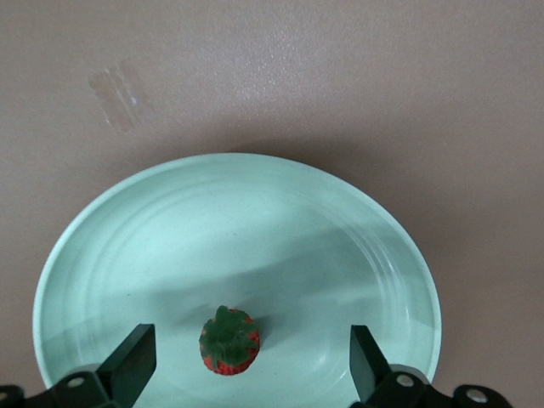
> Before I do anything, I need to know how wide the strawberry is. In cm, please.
approximately 2.9 cm
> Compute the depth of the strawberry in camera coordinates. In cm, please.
approximately 15.7 cm
